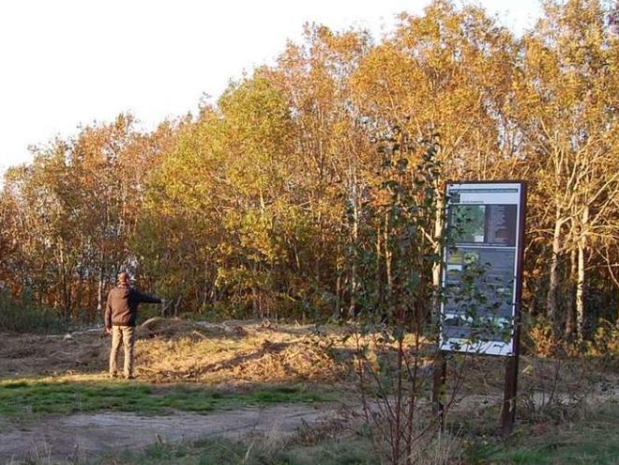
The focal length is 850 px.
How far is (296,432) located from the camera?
32.3 ft

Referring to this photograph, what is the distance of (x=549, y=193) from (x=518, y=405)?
711 inches

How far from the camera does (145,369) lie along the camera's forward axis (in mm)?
17503

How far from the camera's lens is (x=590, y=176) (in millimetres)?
27716

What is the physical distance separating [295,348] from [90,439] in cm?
870

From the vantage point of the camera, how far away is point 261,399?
14.4 metres

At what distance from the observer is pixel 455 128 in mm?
26257

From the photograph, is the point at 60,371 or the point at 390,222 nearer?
the point at 390,222

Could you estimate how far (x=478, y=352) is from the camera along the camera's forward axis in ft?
23.2

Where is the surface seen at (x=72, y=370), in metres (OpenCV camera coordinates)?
(-4.93, 2.87, 17.81)

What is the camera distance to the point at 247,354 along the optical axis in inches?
721

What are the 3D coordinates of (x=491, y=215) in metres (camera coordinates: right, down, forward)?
(2.01, -0.19, 9.41)

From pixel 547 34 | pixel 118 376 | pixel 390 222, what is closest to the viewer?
pixel 390 222

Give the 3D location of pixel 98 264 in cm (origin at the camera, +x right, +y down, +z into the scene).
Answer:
(-1121, 170, 4553)

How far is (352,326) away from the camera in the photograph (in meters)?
6.66

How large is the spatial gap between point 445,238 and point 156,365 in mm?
12462

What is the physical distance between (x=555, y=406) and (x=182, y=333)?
1099 centimetres

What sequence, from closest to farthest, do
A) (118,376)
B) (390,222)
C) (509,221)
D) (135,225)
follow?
1. (390,222)
2. (509,221)
3. (118,376)
4. (135,225)

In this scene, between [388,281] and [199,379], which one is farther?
[199,379]

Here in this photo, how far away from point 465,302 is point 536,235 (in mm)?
25951

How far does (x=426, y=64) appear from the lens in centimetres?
2695

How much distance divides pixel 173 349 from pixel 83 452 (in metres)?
10.3

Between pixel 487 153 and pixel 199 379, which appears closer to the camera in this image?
pixel 199 379
